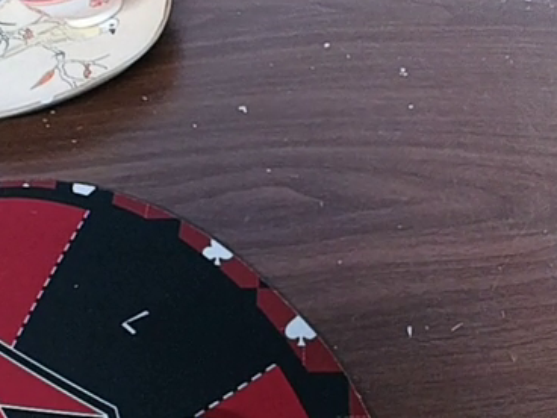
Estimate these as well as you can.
(1) Camera distance of the spot at (149, 346)?
1. 23.1 centimeters
2. 6.6 centimeters
3. 12.4 centimeters
Solution: 1. 23.1 centimeters
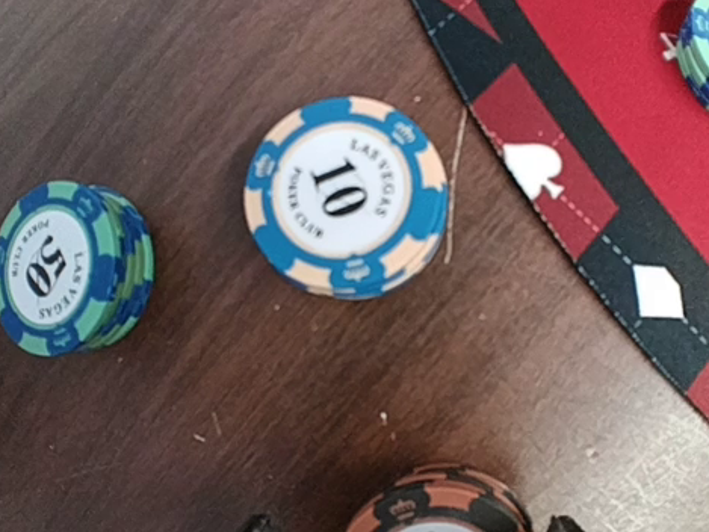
(2) Camera distance of the spot at (499, 62)?
1. 18.2 centimeters
2. 11.4 centimeters
Solution: 2. 11.4 centimeters
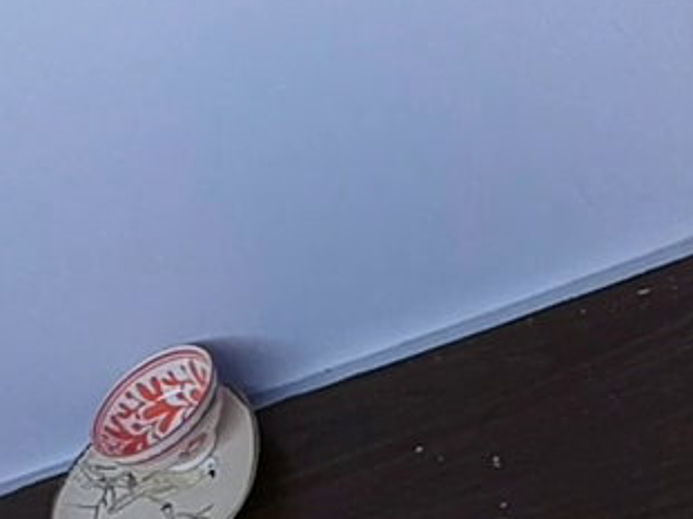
(3) Camera distance of the spot at (297, 457)?
1. 512.6 centimeters
2. 243.2 centimeters
3. 115.4 centimeters
4. 54.7 centimeters
Solution: 4. 54.7 centimeters
